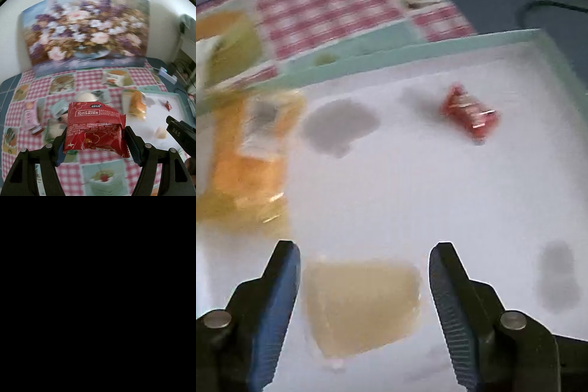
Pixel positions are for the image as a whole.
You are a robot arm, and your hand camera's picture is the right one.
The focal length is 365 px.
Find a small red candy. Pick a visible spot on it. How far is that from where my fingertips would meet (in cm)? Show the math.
Where the fingertips would meet: at (363, 254), depth ≈ 12.9 cm
Small red candy: at (469, 110), depth ≈ 24.2 cm
Forward = object depth − fingertip depth = 24.2 − 12.9 = 11.3 cm
Right of the fingertips ≈ 7.3 cm
Down from the fingertips ≈ -6.6 cm
Distance = √(forward² + right² + down²) = √(11.3² + 7.3² + (-6.6)²) = 15.0 cm
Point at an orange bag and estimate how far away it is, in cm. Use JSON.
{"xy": [247, 163], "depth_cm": 20.0}
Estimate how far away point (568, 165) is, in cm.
23.3
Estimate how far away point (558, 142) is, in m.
0.242
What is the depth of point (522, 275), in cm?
20.0
